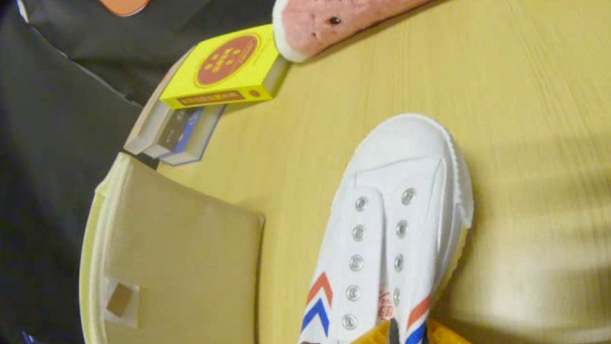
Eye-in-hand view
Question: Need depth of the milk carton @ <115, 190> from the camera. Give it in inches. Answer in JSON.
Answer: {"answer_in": null}

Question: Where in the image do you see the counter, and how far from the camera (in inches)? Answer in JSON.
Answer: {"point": [553, 73], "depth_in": 7.1}

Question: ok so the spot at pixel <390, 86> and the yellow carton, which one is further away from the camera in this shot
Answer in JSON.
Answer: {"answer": "yellow carton"}

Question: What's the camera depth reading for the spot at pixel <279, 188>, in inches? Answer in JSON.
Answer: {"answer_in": 13.5}

